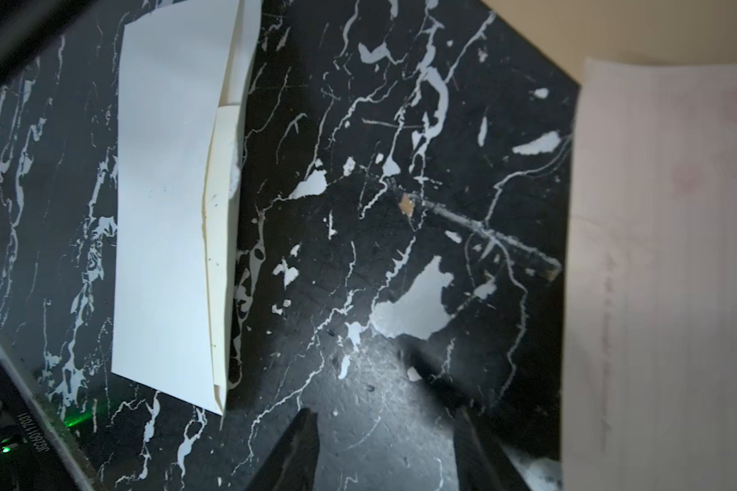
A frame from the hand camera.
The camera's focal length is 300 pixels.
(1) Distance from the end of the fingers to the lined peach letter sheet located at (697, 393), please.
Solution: 9.0 cm.
